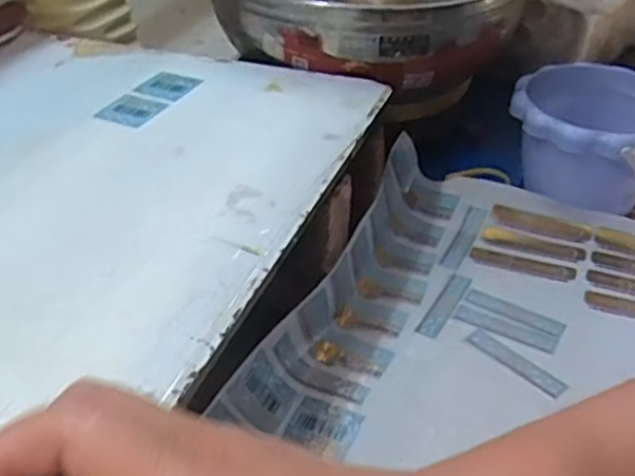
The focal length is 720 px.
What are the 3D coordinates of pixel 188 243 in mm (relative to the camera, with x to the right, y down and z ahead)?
(-81, 3, 457)

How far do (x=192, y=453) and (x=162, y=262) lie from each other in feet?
0.836

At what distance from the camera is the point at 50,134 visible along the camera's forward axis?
0.574 meters

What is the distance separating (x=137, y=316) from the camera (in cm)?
40.1

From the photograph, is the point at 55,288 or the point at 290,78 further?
the point at 290,78

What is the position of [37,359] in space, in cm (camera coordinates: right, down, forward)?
(-14.6, 6.3, 38.3)

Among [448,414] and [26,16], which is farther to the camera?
[26,16]

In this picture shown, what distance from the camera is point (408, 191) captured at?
0.691m

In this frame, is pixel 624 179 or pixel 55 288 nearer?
pixel 55 288

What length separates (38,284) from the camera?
1.438 feet

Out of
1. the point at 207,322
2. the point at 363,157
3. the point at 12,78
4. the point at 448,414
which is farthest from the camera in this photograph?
the point at 12,78

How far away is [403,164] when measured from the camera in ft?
2.292

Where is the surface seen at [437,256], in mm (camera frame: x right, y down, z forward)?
(108, 17, 642)

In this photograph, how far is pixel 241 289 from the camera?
1.376 ft

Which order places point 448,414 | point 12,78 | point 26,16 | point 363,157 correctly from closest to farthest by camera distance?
1. point 448,414
2. point 363,157
3. point 12,78
4. point 26,16

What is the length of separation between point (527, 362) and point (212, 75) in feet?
1.183

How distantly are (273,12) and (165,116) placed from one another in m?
0.131

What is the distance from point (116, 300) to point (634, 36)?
900 mm

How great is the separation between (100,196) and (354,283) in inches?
8.42

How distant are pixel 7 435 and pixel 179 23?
1.022 meters

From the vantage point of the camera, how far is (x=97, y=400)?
0.207 metres

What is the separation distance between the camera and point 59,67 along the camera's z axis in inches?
26.20

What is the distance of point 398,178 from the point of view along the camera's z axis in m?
0.684
